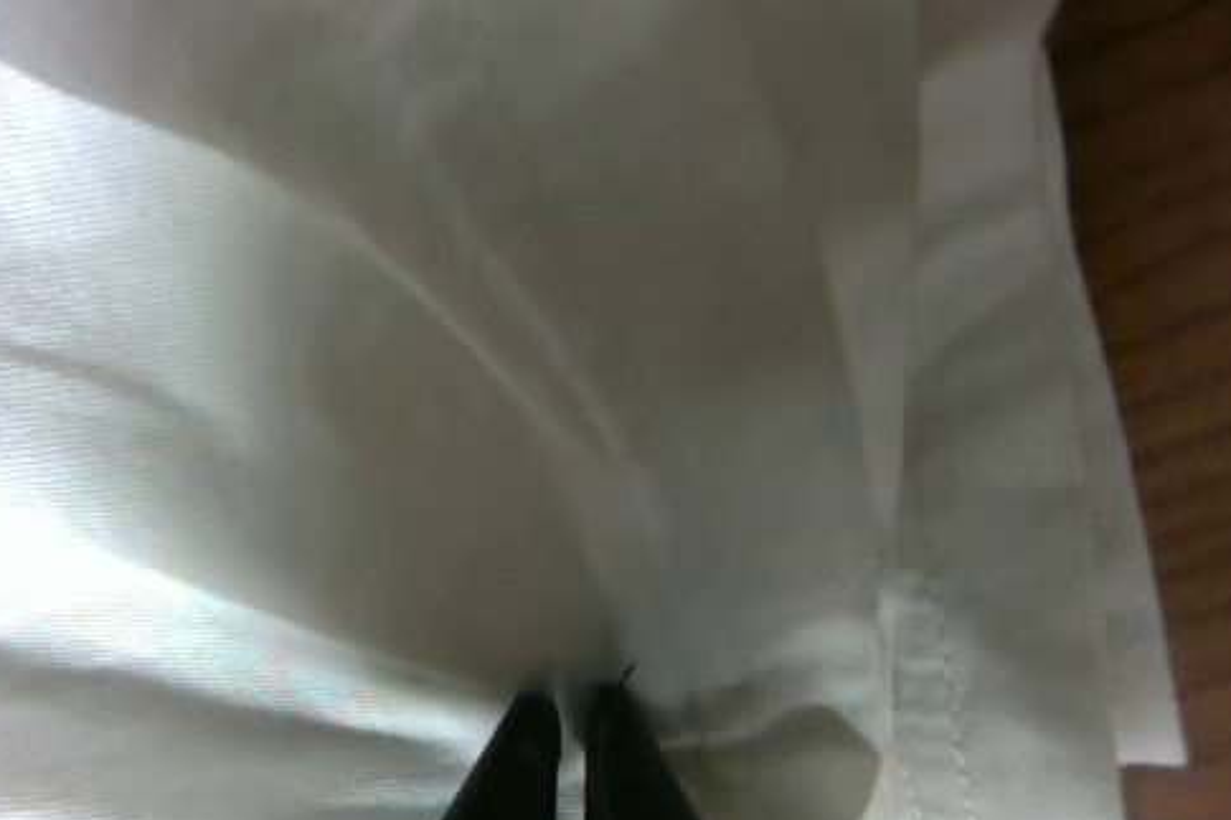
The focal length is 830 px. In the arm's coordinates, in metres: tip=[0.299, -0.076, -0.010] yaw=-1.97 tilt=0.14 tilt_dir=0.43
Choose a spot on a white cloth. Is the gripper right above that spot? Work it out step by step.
White cloth: pixel (486, 351)
Going straight down, the gripper lands at: (572, 735)
Gap right in the picture: about -0.009 m
Gap up in the picture: about 0.046 m
Picture right, in the arm's axes = (cos(yaw), sin(yaw)) = (cos(-1.97), sin(-1.97)) = (-0.389, -0.921)
Picture up, in the arm's axes = (-sin(yaw), cos(yaw)) = (0.921, -0.389)
Move = gap right * picture right + gap up * picture up = -0.009 * (-0.389, -0.921) + 0.046 * (0.921, -0.389) = (0.046, -0.010) m
Goal = tip + move = (0.299, -0.076) + (0.046, -0.010) = (0.345, -0.086) m
Distance to move = sqrt(0.046^2 + (-0.010)^2) = 0.047 m
Lined up (within 0.02 m)? 0.047 >= 0.02, so no
